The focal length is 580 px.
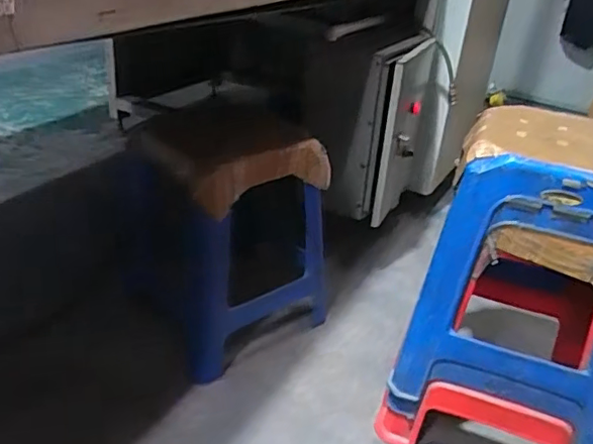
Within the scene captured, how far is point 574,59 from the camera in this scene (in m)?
2.268

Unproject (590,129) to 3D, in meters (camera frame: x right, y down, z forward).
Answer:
(0.412, -0.130, 0.813)

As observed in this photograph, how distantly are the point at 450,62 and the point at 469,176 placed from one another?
0.659 metres

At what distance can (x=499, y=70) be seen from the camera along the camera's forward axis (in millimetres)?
2570

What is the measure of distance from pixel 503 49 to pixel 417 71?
141.3cm

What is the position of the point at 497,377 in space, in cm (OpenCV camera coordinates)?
(29.1, 22.6, 83.9)

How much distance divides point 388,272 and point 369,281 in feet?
0.181

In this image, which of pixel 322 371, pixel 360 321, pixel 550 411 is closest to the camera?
pixel 550 411

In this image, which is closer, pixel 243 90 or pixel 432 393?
pixel 432 393

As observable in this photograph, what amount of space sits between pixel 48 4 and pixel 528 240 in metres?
0.618

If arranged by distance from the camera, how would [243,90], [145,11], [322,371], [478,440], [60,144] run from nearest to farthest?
[145,11] → [478,440] → [322,371] → [60,144] → [243,90]

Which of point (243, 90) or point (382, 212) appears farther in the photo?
point (243, 90)

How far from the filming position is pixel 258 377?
1.049 metres

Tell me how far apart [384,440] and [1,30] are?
2.639ft

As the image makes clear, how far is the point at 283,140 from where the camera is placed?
108.8 centimetres

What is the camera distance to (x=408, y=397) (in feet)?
2.975

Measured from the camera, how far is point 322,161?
3.449ft

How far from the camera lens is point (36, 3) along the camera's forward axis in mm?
464

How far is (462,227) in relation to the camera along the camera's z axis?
806 mm

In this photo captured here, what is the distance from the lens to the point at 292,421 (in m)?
0.973

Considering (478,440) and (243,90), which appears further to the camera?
(243,90)

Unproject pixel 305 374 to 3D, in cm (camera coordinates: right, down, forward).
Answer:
(1.7, 28.2, 106.9)

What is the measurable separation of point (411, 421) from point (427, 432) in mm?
64
